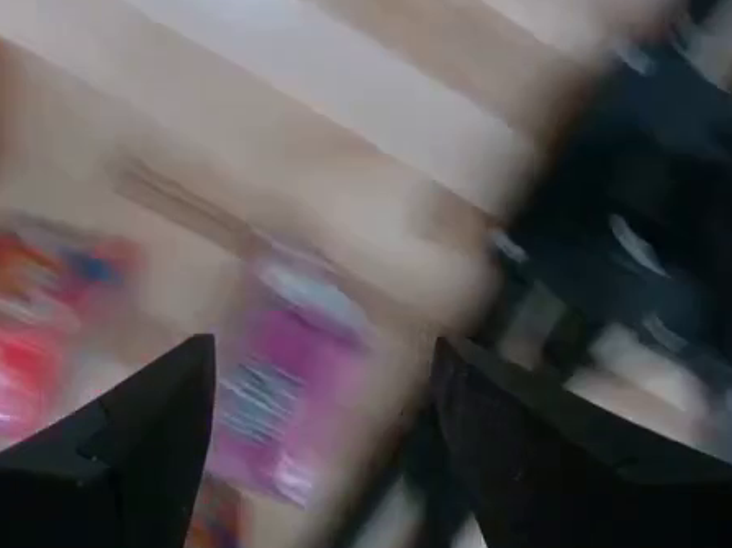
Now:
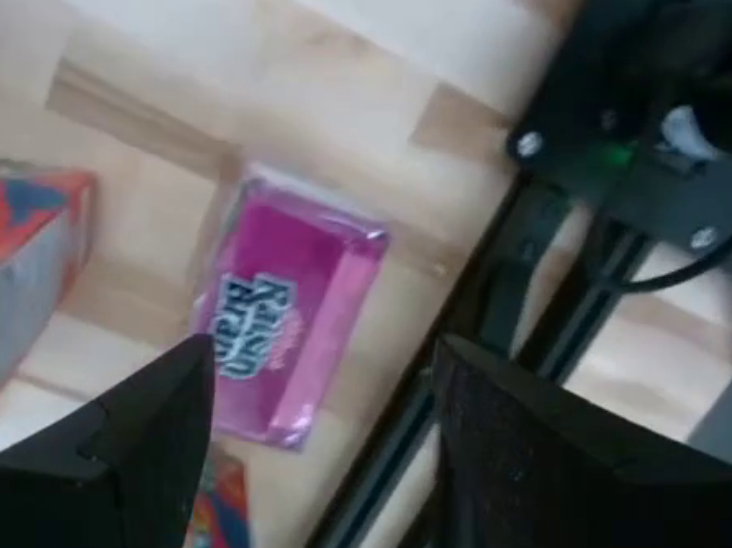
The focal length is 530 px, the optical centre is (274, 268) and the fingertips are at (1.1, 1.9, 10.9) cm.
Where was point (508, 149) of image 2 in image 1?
[490, 248]
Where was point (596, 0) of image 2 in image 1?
[577, 142]
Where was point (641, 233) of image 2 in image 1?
[598, 318]
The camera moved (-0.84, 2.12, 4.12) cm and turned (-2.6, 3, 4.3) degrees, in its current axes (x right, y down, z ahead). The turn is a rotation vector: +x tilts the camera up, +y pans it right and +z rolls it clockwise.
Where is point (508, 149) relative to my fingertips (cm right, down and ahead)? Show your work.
In image 1: (490, 248)
Lens distortion: small
Corrected for the turn = (490, 248) rotated by (2.6, -3, -4.3) degrees = (456, 210)
Parallax in y = 210 - 149 = 61 px
Pixels from centre = 210 - 268 = -58 px
Depth = (focal length * move down - pixels from centre * move ahead) / parallax = (530 * 2.12 - (-58) * 4.12) / 61 = (1123.6 - (-238.96)) / 61 = 1362.56 / 61 = 22.3 cm
Right of the camera = (x - centre x) * depth / focal length = (508 - 274) * 22.3 / 530 = 9.8 cm
Down from the camera = (y - centre y) * depth / focal length = (149 - 268) * 22.3 / 530 = -5.0 cm
From the fingertips = (right, down, depth) - fingertips = (9.8, -5.0, 22.3) - (1.1, 1.9, 10.9) = (8.7, -6.9, 11.4) cm
Would closing now pinch that exact spot? no
